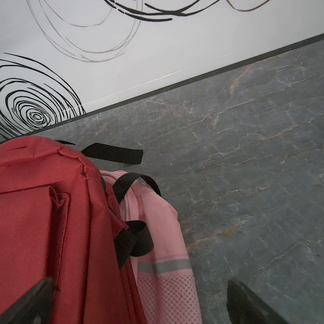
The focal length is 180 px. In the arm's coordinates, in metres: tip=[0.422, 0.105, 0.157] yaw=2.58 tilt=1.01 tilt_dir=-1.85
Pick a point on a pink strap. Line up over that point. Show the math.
Pink strap: pixel (161, 253)
Where the gripper would land: (187, 265)
Gap right in the image ~ -0.026 m
Gap up in the image ~ 0.012 m
Image right, in the arm's axes = (cos(yaw), sin(yaw)) = (cos(2.58), sin(2.58)) = (-0.846, 0.533)
Image up, in the arm's axes = (-sin(yaw), cos(yaw)) = (-0.533, -0.846)
Move = gap right * image right + gap up * image up = -0.026 * (-0.846, 0.533) + 0.012 * (-0.533, -0.846) = (0.016, -0.024) m
Goal = tip + move = (0.422, 0.105) + (0.016, -0.024) = (0.438, 0.081) m
Length of the move = sqrt(0.016**2 + (-0.024)**2) = 0.029 m
Lined up already (within 0.02 m)? 0.029 >= 0.02, so no
